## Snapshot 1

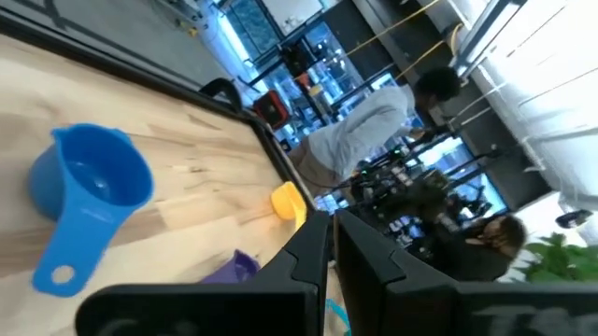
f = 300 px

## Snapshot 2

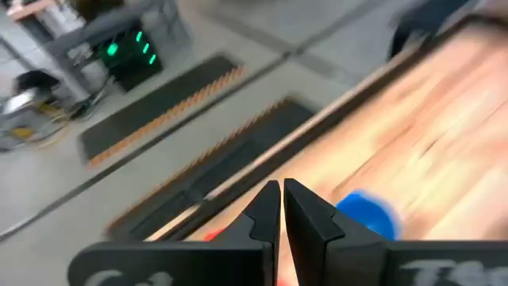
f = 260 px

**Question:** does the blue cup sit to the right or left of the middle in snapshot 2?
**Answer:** right

